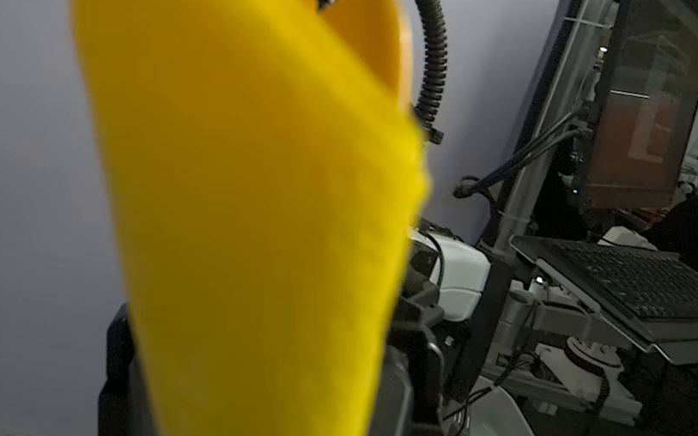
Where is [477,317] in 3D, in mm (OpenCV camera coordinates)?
(101, 72, 538)

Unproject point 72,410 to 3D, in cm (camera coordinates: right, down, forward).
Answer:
(-35.0, 22.4, 73.2)

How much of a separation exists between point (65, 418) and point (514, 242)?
1.934 ft

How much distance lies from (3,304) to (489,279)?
0.550 metres

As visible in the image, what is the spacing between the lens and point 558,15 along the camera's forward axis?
0.730 metres

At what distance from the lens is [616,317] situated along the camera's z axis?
698 mm

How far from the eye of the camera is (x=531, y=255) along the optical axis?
2.462 ft

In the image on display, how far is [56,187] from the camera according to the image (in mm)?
642

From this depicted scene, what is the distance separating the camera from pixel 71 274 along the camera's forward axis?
679mm

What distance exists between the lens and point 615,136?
62.6 cm

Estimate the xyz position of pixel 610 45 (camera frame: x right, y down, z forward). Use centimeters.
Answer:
(23.9, -15.5, 57.5)

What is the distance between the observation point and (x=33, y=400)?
71.5 cm

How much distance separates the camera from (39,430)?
2.392ft

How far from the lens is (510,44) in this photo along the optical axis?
28.68 inches
